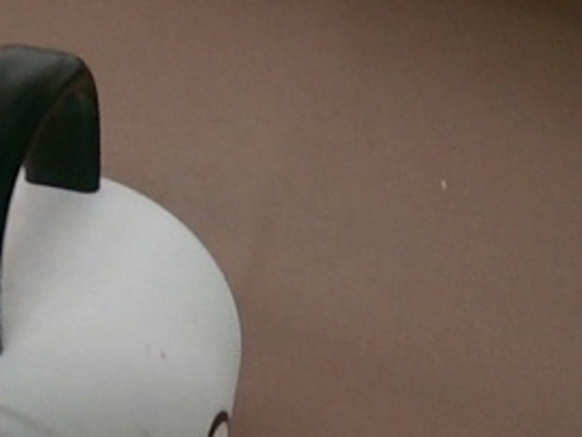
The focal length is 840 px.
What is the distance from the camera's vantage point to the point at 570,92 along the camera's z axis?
581 millimetres

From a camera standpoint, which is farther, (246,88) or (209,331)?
(246,88)

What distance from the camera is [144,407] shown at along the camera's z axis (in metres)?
0.14

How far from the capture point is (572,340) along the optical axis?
0.56 meters

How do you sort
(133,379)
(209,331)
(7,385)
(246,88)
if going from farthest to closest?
(246,88)
(209,331)
(133,379)
(7,385)

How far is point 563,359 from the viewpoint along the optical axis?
0.56m

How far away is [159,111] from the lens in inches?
21.23

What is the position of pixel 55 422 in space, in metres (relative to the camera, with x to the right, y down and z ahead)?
(-0.036, 0.031, 0.127)

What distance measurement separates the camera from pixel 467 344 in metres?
0.55

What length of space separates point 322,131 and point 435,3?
4.70 inches

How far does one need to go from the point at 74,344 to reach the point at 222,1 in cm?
44.5

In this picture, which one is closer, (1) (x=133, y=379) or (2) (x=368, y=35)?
(1) (x=133, y=379)

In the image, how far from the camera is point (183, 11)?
0.55 metres

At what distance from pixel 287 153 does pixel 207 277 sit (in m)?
0.37

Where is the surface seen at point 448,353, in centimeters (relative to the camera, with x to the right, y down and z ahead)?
(10.0, 8.7, 54.6)

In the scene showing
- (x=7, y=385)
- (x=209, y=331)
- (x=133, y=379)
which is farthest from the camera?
(x=209, y=331)

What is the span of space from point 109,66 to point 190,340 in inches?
15.88

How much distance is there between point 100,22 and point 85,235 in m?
0.41

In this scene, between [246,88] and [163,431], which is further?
[246,88]

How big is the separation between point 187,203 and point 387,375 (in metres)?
0.17

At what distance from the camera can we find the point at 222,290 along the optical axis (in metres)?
0.19

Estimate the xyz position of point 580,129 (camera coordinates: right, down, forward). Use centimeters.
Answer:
(19.5, -6.0, 57.8)

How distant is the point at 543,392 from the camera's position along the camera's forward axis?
551mm
